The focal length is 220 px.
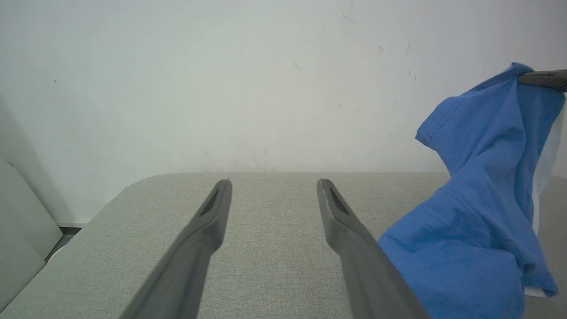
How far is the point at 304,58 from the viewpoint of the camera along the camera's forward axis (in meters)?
0.53

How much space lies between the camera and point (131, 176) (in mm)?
708

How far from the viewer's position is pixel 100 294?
0.843 feet

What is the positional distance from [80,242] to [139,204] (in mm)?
104

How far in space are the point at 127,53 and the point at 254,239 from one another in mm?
553

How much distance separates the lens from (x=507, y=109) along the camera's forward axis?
0.723 ft

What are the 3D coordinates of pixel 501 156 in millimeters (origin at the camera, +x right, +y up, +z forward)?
(226, -2, 216)

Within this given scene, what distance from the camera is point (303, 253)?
0.956ft

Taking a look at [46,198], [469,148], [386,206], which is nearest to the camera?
[469,148]

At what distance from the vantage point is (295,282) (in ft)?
0.84

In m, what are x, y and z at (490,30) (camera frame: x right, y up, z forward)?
(0.487, 0.290, 0.482)

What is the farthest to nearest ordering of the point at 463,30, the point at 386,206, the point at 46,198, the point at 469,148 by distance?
the point at 46,198 > the point at 463,30 > the point at 386,206 > the point at 469,148

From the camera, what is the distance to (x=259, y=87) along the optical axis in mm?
564

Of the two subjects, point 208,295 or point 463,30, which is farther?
point 463,30

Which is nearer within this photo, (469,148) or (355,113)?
(469,148)

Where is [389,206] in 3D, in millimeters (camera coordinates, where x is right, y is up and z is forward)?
(183, -90, 372)

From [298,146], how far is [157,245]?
16.80 inches

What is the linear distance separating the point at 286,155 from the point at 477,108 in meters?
0.47

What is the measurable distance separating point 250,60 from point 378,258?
1.805 ft

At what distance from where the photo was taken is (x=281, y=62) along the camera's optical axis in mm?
534

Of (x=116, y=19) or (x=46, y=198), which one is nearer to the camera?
(x=116, y=19)

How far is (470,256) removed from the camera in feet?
0.62

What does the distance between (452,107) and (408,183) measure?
21.9 cm
